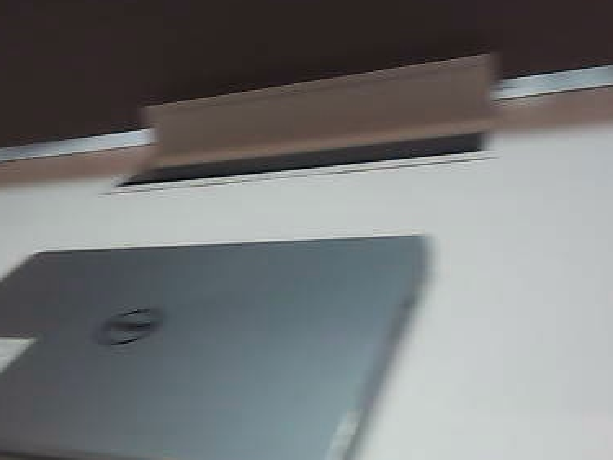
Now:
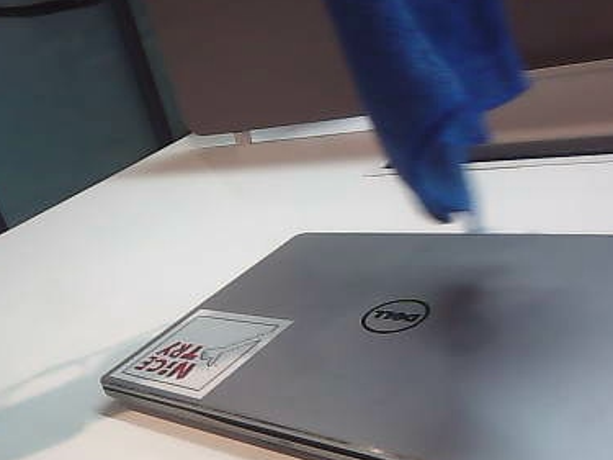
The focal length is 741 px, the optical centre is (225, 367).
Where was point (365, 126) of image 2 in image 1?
[99, 146]
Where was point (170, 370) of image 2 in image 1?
out of view
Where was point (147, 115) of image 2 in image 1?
out of view
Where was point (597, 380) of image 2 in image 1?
[299, 368]
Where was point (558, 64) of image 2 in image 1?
[262, 87]
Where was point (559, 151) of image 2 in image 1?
[270, 166]
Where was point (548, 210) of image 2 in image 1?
[262, 220]
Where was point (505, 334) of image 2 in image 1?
[225, 335]
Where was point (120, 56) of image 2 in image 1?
out of view
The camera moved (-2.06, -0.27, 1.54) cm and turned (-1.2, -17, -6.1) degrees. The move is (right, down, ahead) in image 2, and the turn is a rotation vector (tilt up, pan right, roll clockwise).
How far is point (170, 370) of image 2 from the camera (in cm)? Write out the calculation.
Same point in image 1: out of view, so can't triangulate
Depth ≈ 46.9 cm
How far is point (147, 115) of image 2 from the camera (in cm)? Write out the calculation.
Same point in image 1: out of view, so can't triangulate
Depth ≈ 347.3 cm
